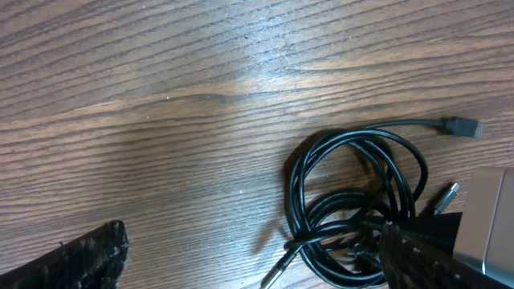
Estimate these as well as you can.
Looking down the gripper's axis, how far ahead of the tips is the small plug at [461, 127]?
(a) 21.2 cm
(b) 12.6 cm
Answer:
b
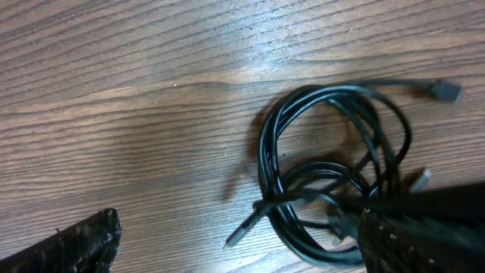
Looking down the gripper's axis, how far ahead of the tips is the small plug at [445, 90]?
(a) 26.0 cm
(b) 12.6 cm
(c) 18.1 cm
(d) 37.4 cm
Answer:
b
